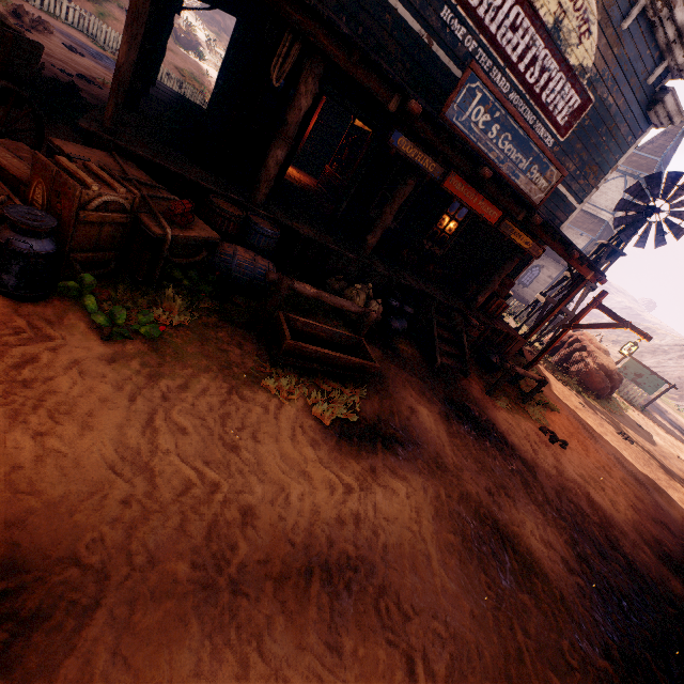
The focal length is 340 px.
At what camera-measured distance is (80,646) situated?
1.75 meters

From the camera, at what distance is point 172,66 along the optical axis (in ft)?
70.0

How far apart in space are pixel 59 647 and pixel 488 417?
7.02 m

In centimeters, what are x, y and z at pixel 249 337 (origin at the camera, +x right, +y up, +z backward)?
(-126, 7, -467)

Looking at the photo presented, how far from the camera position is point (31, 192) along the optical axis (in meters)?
3.30

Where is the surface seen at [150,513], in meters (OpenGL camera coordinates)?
(-1.34, -1.19, -2.38)

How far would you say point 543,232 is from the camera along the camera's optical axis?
821 centimetres

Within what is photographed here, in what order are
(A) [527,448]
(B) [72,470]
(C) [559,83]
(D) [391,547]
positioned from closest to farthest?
(B) [72,470] < (D) [391,547] < (A) [527,448] < (C) [559,83]

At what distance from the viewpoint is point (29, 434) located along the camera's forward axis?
2355 mm

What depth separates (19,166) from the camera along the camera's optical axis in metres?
3.60

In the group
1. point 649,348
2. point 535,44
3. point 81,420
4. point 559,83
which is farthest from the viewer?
point 649,348

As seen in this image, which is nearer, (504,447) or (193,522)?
(193,522)

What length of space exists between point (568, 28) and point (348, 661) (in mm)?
11504

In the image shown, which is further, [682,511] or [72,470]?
[682,511]

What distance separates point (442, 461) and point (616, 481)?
6.54 metres

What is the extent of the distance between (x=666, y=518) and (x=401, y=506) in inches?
344

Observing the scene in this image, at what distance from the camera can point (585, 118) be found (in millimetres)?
8969

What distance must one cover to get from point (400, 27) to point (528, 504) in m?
8.79

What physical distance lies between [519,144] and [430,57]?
2.61 m

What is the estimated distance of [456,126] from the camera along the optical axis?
6.06 m

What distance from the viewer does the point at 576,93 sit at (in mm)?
8461

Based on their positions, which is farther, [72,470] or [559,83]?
[559,83]

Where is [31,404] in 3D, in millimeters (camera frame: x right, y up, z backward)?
(-2277, -458, -2508)
